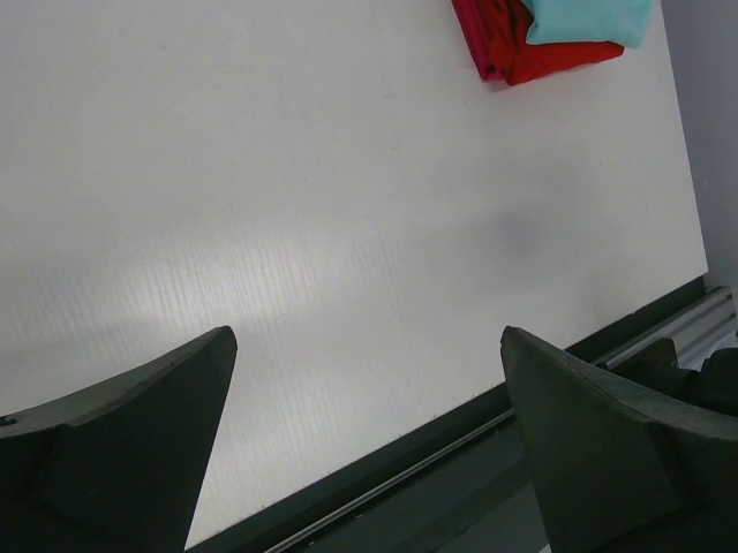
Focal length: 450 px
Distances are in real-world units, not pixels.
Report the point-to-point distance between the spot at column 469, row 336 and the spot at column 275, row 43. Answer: 11.0 inches
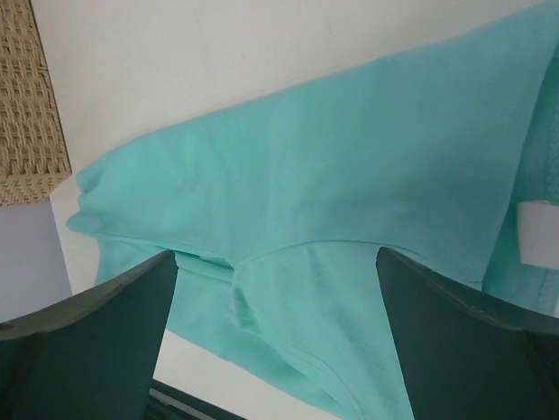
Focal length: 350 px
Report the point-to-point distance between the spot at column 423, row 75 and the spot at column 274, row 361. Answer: 9.6 inches
